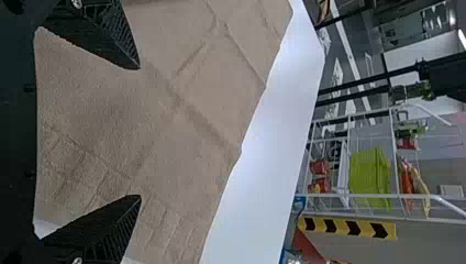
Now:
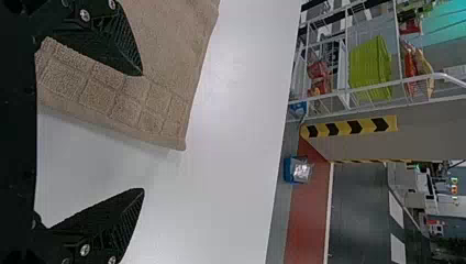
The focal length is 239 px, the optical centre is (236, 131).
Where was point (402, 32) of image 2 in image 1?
[399, 147]
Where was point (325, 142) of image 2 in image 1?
[322, 238]
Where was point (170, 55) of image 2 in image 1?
[199, 192]
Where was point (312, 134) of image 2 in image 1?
[309, 227]
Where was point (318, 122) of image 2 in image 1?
[316, 216]
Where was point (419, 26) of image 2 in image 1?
[414, 145]
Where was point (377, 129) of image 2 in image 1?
[376, 235]
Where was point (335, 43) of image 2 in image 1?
[338, 142]
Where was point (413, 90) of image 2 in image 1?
[411, 205]
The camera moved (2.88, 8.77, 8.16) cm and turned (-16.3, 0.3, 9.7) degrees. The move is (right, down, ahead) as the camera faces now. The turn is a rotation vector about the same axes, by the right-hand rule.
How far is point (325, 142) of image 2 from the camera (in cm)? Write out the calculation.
Same point in image 1: (322, 238)
Lens distortion: small
With the camera's turn undone = (322, 238) rotated by (16.3, -0.3, -9.7) degrees = (325, 150)
Disparity in y = 150 - 142 = 8 px, too small to triangulate
Depth by eye ≈ 232.5 cm
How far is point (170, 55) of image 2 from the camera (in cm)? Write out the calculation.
Same point in image 1: (199, 192)
Lens distortion: small
With the camera's turn undone = (199, 192) rotated by (16.3, -0.3, -9.7) degrees = (204, 128)
Disparity in y = 128 - 55 = 73 px
Pixels from centre = 128 - 131 = -3 px
Depth = (focal length × move down - pixels from centre × move ahead) / disparity = (239 × 8.77 - (-3) × 8.16) / 73 = (2096.03 - (-24.48)) / 73 = 2120.51 / 73 = 29.0 cm
